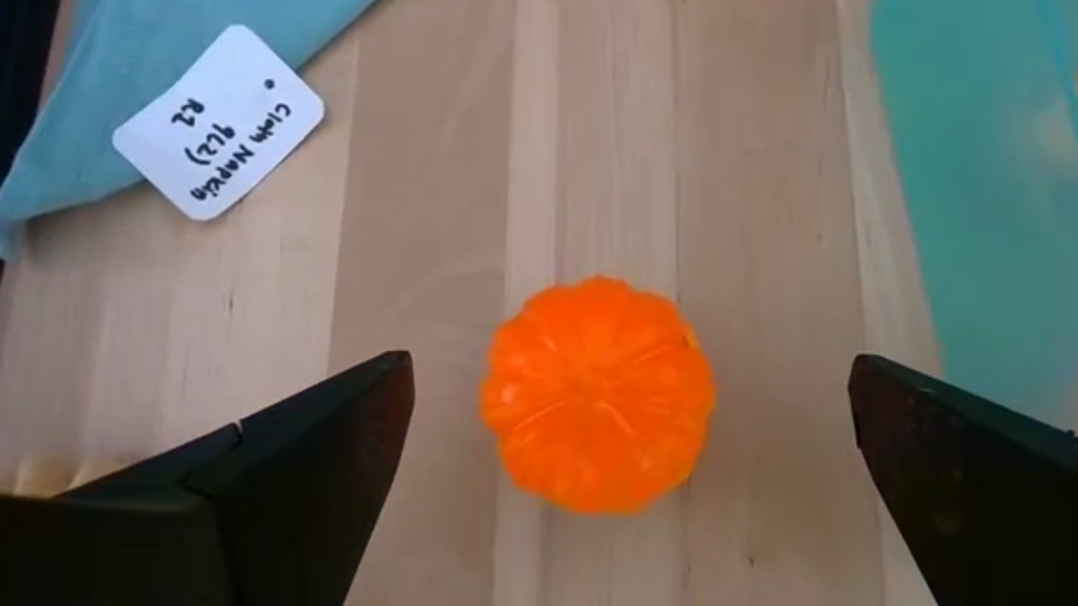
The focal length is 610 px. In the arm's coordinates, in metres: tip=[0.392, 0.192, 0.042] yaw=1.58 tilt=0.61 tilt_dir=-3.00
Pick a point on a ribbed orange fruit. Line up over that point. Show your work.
Ribbed orange fruit: at (597, 391)
Going straight down, the gripper lands at: (635, 384)
Error right in the picture ≈ -0.007 m
Error up in the picture ≈ -0.001 m
Picture right, in the arm's axes = (cos(yaw), sin(yaw)) = (cos(1.58), sin(1.58)) = (-0.009, 1.000)
Picture up, in the arm's axes = (-sin(yaw), cos(yaw)) = (-1.000, -0.009)
Move = error right × picture right + error up × picture up = -0.007 × (-0.009, 1.000) + (-0.001) × (-1.000, -0.009) = (0.001, -0.007) m
New position = tip + move = (0.392, 0.192) + (0.001, -0.007) = (0.393, 0.185) m
Distance to move = √(0.001² + (-0.007)²) = 0.007 m
Lined up before the move (within 0.02 m)? 0.007 < 0.02, so yes
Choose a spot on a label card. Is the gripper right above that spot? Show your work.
Label card: at (220, 122)
Going straight down, the gripper lands at: (635, 384)
Error right in the picture ≈ -0.116 m
Error up in the picture ≈ 0.076 m
Picture right, in the arm's axes = (cos(yaw), sin(yaw)) = (cos(1.58), sin(1.58)) = (-0.009, 1.000)
Picture up, in the arm's axes = (-sin(yaw), cos(yaw)) = (-1.000, -0.009)
Move = error right × picture right + error up × picture up = -0.116 × (-0.009, 1.000) + 0.076 × (-1.000, -0.009) = (-0.075, -0.117) m
New position = tip + move = (0.392, 0.192) + (-0.075, -0.117) = (0.317, 0.075) m
Distance to move = √((-0.075)² + (-0.117)²) = 0.139 m
Lined up (within 0.02 m)? 0.139 ≥ 0.02, so no
